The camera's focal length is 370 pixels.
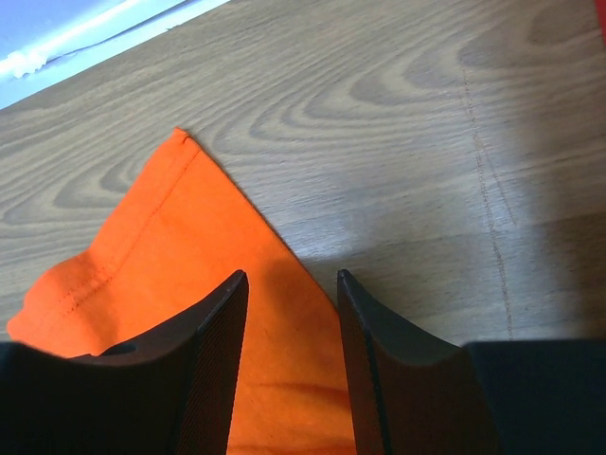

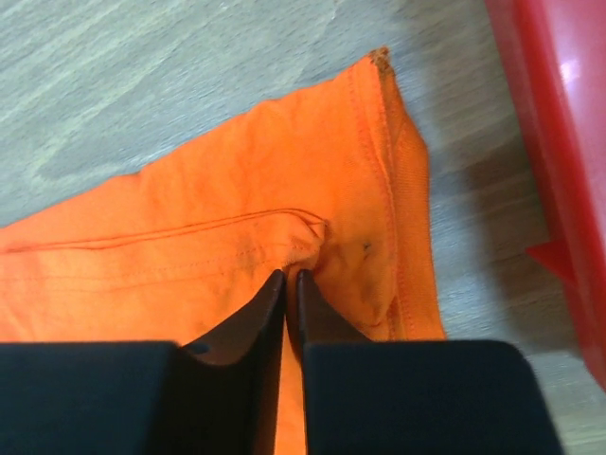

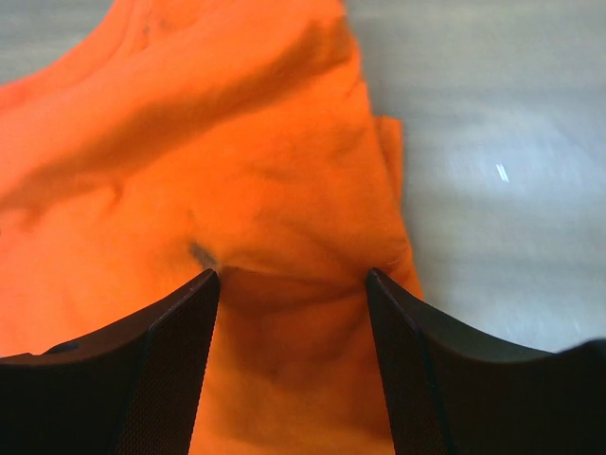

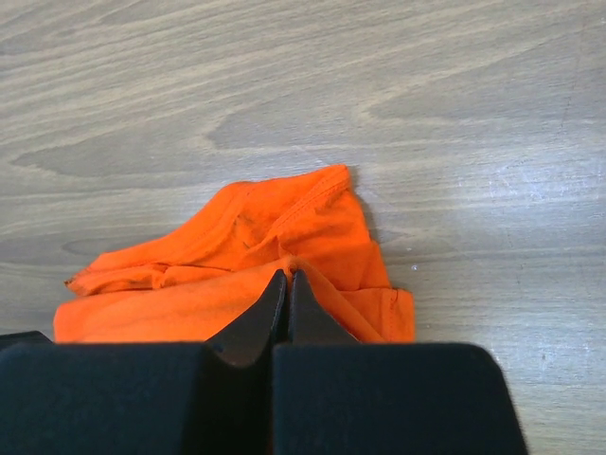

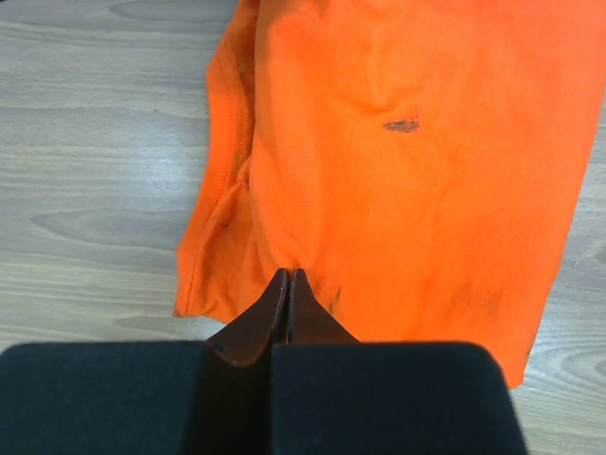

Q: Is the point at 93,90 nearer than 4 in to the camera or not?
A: No.
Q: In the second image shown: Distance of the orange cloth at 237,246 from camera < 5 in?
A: No.
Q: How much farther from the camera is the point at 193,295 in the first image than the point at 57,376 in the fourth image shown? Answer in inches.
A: 5.7 in.
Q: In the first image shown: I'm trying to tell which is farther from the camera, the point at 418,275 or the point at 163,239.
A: The point at 163,239.
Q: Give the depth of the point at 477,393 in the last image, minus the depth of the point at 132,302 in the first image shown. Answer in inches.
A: -6.2 in.
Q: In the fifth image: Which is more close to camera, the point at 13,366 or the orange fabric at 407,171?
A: The point at 13,366.
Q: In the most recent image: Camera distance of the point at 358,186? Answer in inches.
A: 8.5 in.
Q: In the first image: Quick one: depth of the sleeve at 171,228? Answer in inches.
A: 7.1 in.
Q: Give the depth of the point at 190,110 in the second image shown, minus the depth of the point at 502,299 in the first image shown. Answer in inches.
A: 0.9 in.
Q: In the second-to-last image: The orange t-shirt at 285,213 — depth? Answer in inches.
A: 8.6 in.
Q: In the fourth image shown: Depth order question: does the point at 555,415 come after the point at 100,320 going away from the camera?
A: No.
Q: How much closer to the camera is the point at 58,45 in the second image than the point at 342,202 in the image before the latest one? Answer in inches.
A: 2.1 in.
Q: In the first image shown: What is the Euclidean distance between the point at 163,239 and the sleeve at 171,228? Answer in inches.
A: 0.3 in.
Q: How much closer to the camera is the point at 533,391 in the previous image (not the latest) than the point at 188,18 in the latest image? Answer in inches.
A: 1.9 in.
